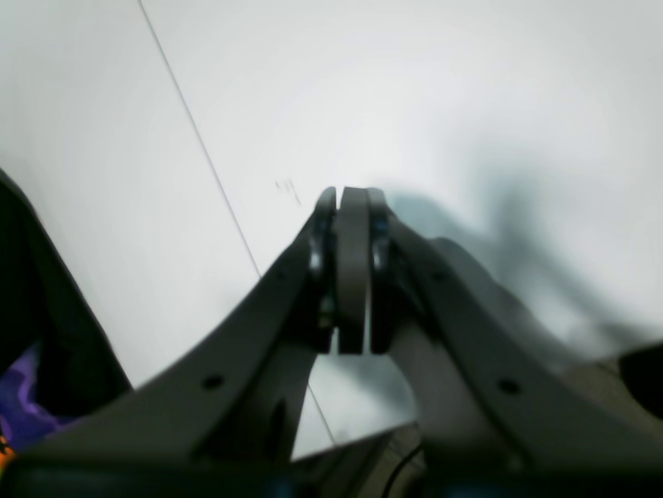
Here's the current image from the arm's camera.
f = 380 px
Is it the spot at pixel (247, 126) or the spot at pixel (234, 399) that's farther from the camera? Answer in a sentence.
The spot at pixel (247, 126) lies farther out.
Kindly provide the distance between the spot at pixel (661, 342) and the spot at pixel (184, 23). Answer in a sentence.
It's about 254mm.
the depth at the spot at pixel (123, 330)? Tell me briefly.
Depth: 228mm.
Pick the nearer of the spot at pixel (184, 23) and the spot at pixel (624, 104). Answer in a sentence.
The spot at pixel (624, 104) is nearer.
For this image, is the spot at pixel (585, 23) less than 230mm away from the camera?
Yes
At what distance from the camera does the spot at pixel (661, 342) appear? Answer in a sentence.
The depth is 118mm.
